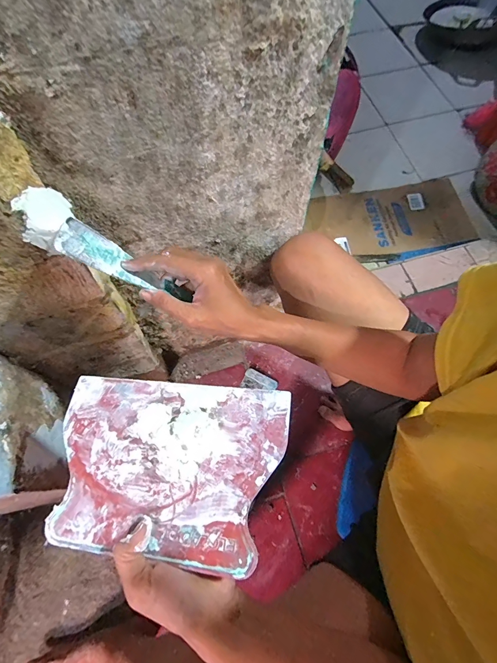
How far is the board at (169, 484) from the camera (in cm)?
28.1
